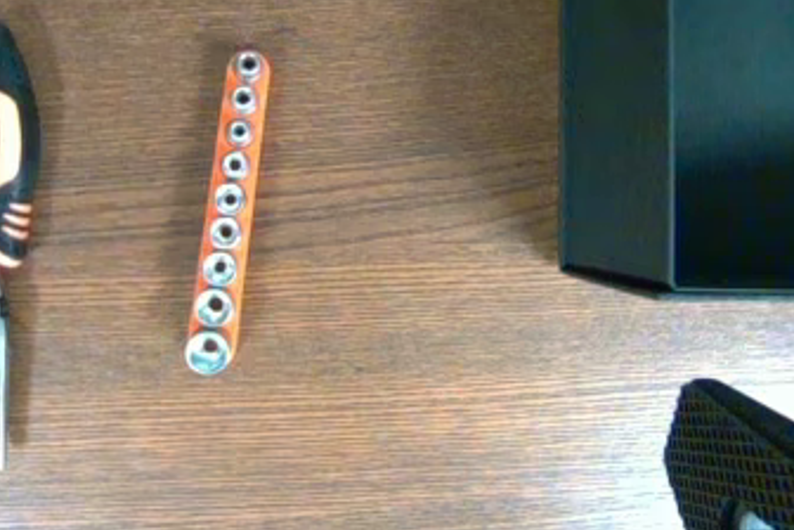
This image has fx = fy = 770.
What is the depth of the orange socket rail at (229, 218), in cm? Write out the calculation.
Real span ≈ 12.1 cm
Edge pixels: (208, 375), (252, 52)
Span in the image = √((252 - 208)² + (375 - 52)²) = 326 px
Distance = focal length · real span / span in the image = 770 · 12.1 / 326 = 28.6 cm
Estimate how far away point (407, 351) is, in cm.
30.0
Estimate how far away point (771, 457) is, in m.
0.075
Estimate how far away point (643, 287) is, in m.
0.238
